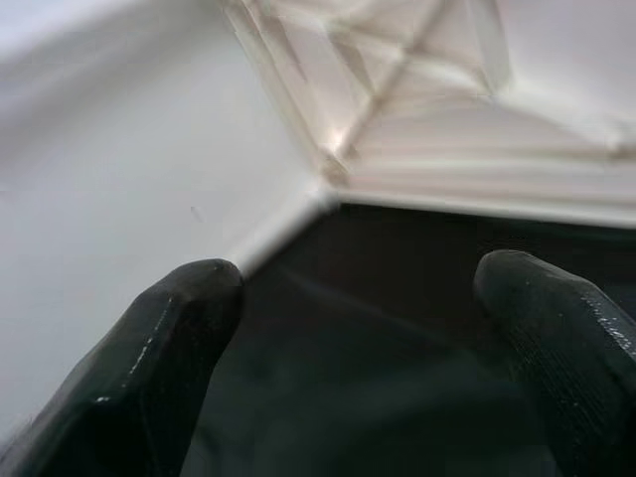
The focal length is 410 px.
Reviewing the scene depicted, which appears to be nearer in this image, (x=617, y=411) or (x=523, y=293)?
(x=617, y=411)

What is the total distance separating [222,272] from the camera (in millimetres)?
86

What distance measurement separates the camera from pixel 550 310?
0.234 ft

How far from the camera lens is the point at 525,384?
8.0 centimetres

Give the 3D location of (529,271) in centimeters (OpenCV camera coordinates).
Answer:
(4.2, 0.7, 8.0)

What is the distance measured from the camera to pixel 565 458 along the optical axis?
0.07 m

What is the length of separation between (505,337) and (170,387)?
0.07 meters

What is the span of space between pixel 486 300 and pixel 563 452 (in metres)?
0.03

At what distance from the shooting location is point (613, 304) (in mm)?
66

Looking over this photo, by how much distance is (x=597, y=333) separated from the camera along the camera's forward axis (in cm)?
6.2

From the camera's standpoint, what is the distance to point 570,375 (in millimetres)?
66

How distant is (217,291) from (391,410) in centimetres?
30.3

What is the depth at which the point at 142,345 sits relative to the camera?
6.2 cm

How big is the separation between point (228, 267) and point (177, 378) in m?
0.03

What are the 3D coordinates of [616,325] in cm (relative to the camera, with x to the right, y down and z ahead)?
(4.6, 1.3, 6.1)

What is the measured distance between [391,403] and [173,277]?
312 millimetres

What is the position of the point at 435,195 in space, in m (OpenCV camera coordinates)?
(0.137, -0.050, 0.475)

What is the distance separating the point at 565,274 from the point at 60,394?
0.284 feet

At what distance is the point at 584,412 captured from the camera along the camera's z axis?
0.06 meters
